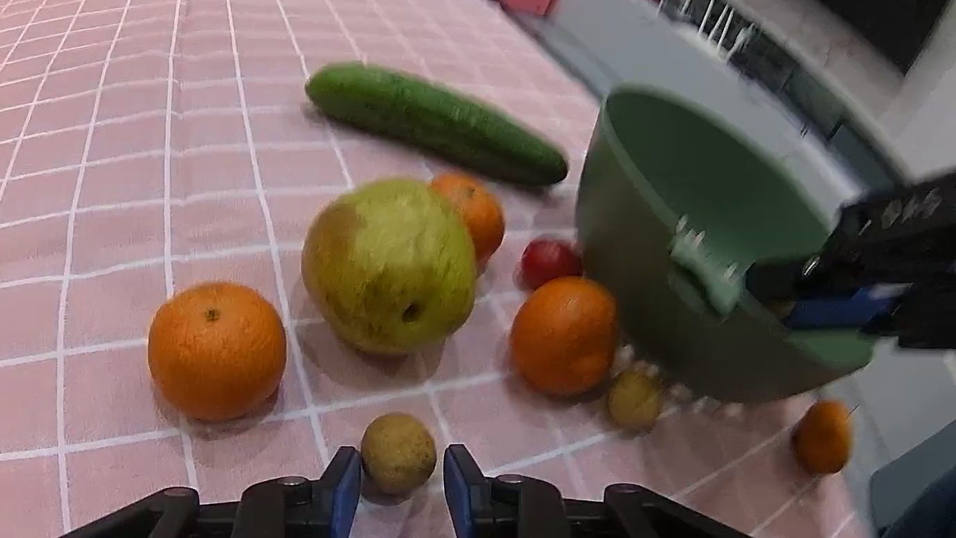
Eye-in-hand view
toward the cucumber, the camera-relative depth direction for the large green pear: farther
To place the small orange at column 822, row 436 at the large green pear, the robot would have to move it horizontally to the left in the image.
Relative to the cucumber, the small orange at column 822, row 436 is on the right in the image.
